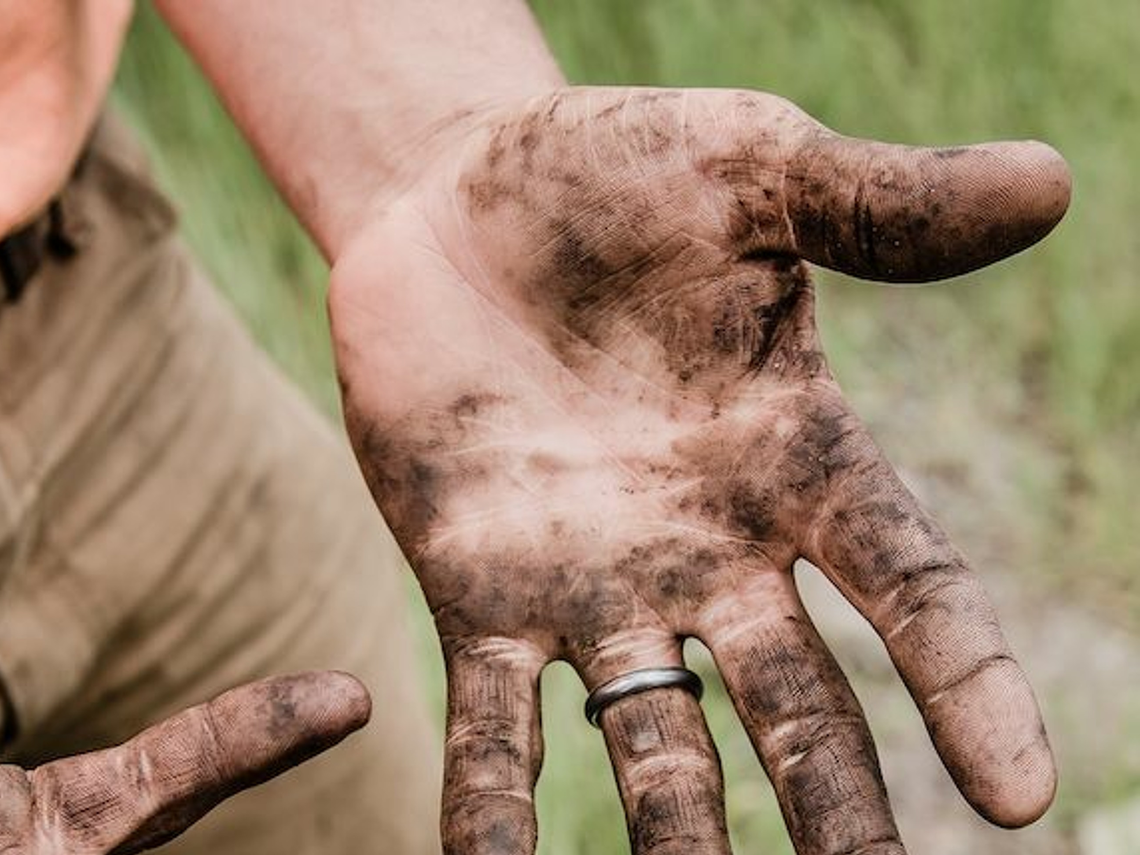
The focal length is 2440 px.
Check if the spot at x=193, y=399 is closer to camera than the spot at x=130, y=816. Write 1 for yes and 0 for no. -> 0
What's the depth to the silver ring at x=641, y=686 in centimetres? -> About 49.9cm
Along the viewing direction, how far away is the spot at x=379, y=274 in centimetres? -> About 53.8cm
From where this photo was taken, how far away is the spot at x=78, y=355 in centimetres? -> About 56.6cm
